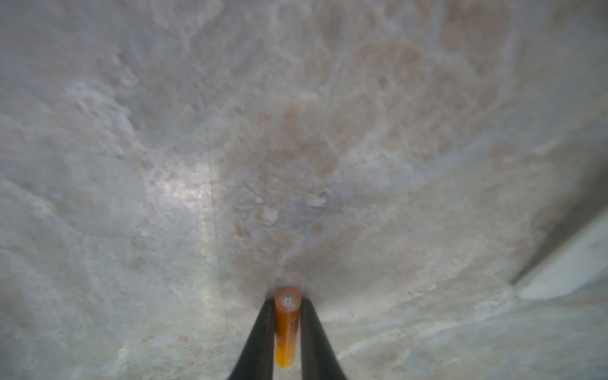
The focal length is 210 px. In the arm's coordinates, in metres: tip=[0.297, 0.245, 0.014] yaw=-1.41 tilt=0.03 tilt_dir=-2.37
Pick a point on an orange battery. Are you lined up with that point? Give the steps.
Orange battery: at (288, 298)
Going straight down, the gripper lands at: (285, 311)
Gap right in the picture ≈ 0.002 m
Gap up in the picture ≈ 0.011 m
Picture right, in the arm's axes = (cos(yaw), sin(yaw)) = (cos(-1.41), sin(-1.41)) = (0.160, -0.987)
Picture up, in the arm's axes = (-sin(yaw), cos(yaw)) = (0.987, 0.160)
Move = gap right × picture right + gap up × picture up = 0.002 × (0.160, -0.987) + 0.011 × (0.987, 0.160) = (0.011, 0.000) m
Goal = tip + move = (0.297, 0.245) + (0.011, 0.000) = (0.308, 0.245) m
Distance to move = √(0.011² + 0.000²) = 0.011 m
Lined up (within 0.02 m)? 0.011 < 0.02, so yes
